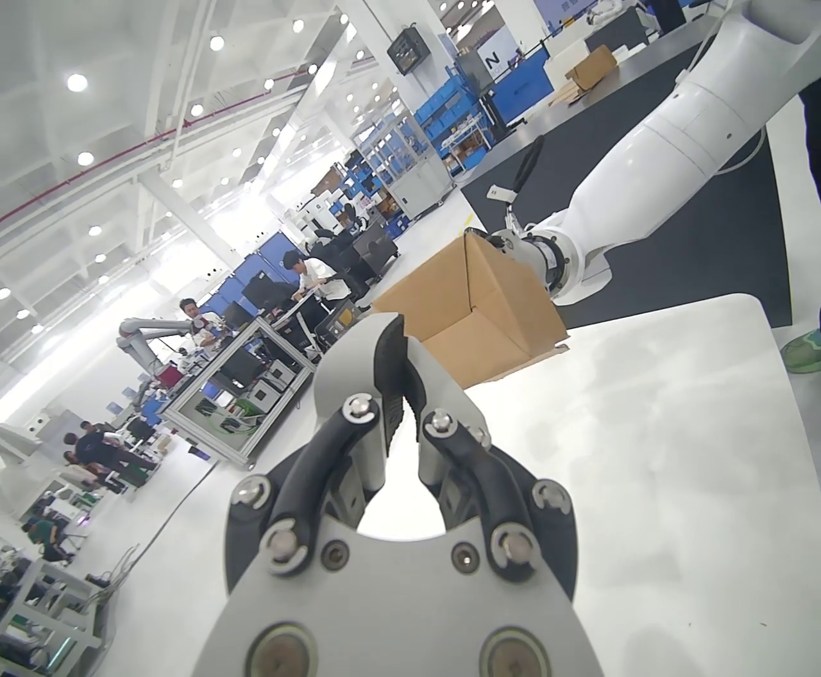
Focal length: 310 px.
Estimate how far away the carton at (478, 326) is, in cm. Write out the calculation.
Real span ≈ 7.9 cm
Endpoints: (429, 259), (512, 371)
Span in pixels = √((512 - 429)² + (371 - 259)²) = 139 px
Distance from the camera = focal length × real span / span in pixels = 310 × 7.9 / 139 = 17.6 cm
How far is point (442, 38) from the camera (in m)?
5.01
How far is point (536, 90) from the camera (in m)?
4.87
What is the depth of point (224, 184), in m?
6.17
